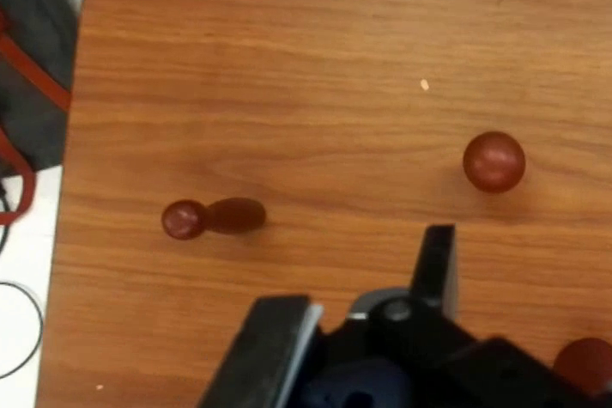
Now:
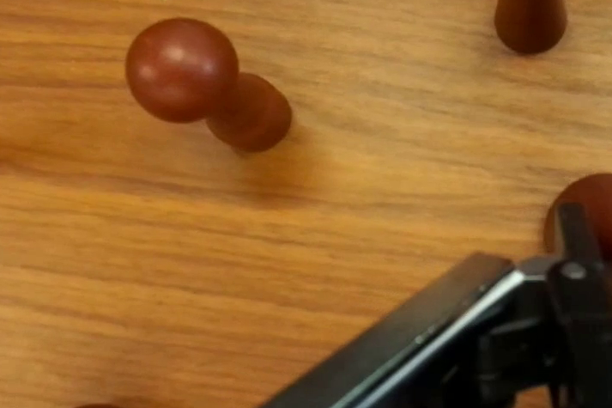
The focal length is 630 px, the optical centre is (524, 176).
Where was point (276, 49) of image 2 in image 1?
[505, 121]
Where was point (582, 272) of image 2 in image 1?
on the gripper
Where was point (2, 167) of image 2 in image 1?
[338, 208]
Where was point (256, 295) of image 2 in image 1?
[511, 279]
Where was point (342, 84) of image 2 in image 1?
[551, 143]
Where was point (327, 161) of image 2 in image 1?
[546, 194]
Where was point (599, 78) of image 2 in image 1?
out of view
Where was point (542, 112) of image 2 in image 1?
out of view
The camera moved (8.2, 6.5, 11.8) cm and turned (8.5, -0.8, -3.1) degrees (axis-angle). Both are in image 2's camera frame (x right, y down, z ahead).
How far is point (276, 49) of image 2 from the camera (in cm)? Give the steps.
In image 1: (505, 121)
Lens distortion: small
Corrected for the turn = (505, 121) rotated by (-8.5, 0.8, 3.1) degrees = (514, 214)
Disparity in x = 514 - 276 = 238 px
Pixels from centre = 514 - 524 = -10 px
Depth = (focal length × move right - pixels from centre × move ahead) / disparity = (630 × 8.2 - (-10) × 11.8) / 238 = (5166 - (-118)) / 238 = 5284 / 238 = 22.2 cm
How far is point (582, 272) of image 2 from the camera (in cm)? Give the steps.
In image 1: it moves with the camera, so can't triangulate
Depth ≈ 12.4 cm
